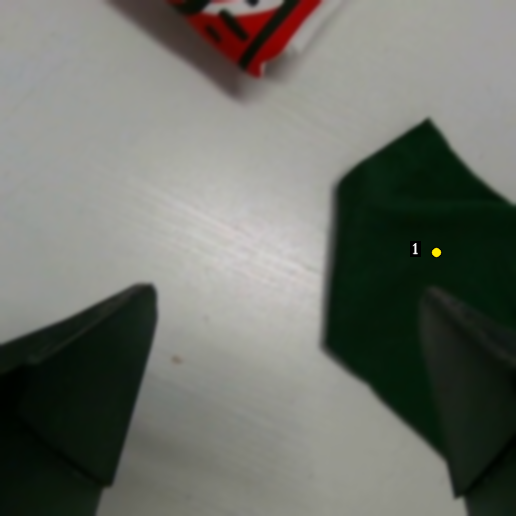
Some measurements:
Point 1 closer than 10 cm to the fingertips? no
